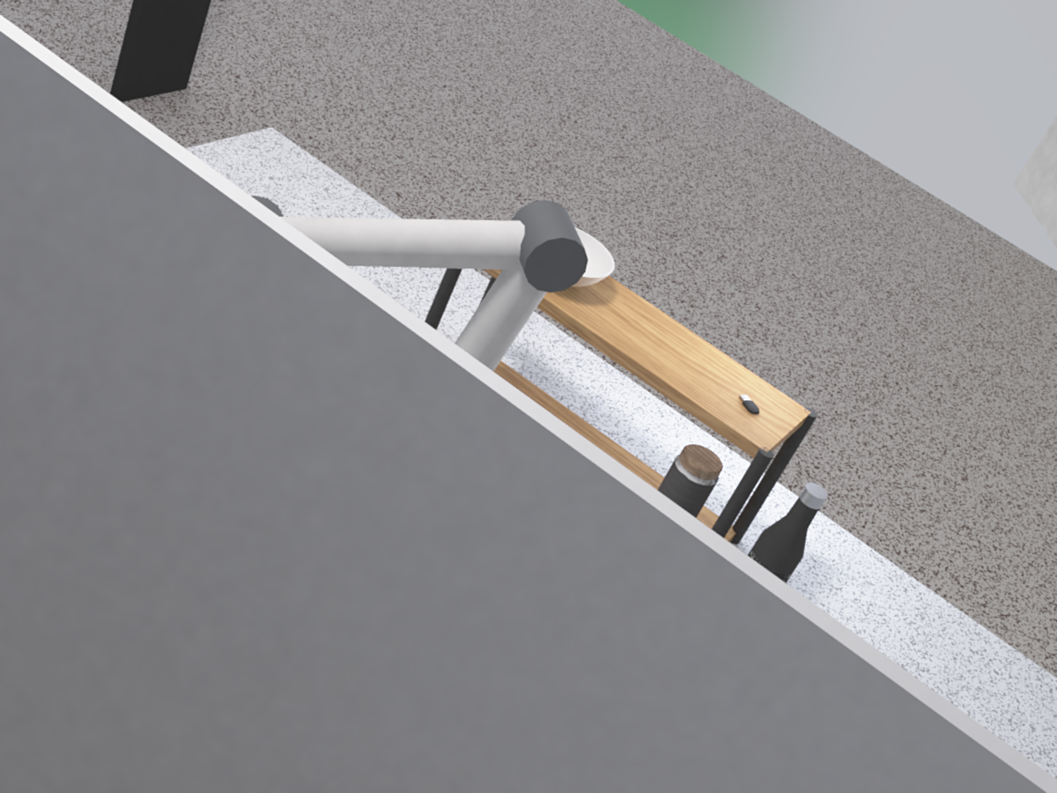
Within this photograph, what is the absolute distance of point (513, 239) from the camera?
178.5cm

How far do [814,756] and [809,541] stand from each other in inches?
44.13

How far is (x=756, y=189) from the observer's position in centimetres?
532.5

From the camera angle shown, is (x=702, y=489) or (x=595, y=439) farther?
(x=595, y=439)

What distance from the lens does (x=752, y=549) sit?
74.31 inches

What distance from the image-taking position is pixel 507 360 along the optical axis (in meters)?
2.248

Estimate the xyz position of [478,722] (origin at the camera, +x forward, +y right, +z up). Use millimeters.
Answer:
(1227, -41, -269)

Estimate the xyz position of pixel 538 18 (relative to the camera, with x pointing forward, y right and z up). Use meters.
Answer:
(5.888, 0.040, 1.496)

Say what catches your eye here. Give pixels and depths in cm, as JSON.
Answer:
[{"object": "USB stick", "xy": [749, 404], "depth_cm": 191.2}]

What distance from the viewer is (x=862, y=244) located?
5298 millimetres

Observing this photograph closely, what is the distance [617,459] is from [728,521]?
261 millimetres

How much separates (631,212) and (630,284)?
1.575 feet

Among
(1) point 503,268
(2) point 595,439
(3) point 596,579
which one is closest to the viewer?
(3) point 596,579

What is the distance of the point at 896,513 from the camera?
389.8 centimetres

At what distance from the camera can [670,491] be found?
6.422ft

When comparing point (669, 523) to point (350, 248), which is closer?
point (669, 523)

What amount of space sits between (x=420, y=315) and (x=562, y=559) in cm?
116.8

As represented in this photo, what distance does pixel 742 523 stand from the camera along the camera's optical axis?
2.071 metres
